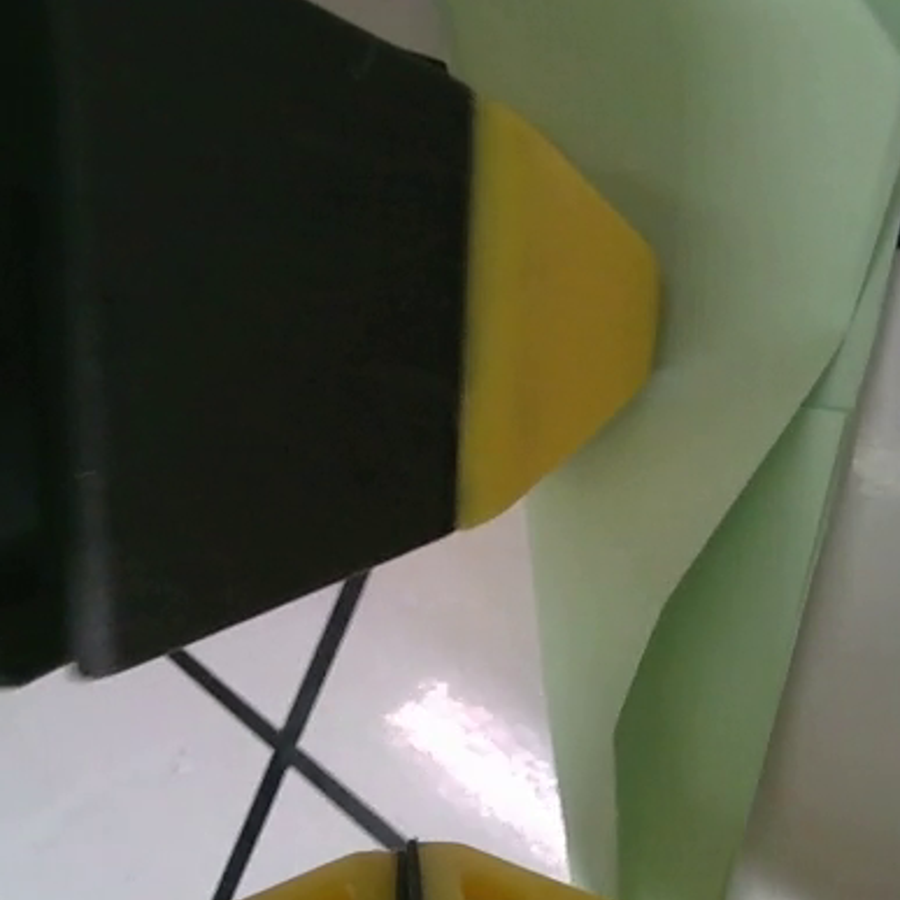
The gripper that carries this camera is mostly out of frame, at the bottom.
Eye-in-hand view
Question: Figure out the distance from the fingertips to the paper near (740, 117). Measure in inches. Format: JSON
Answer: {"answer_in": 3.6}

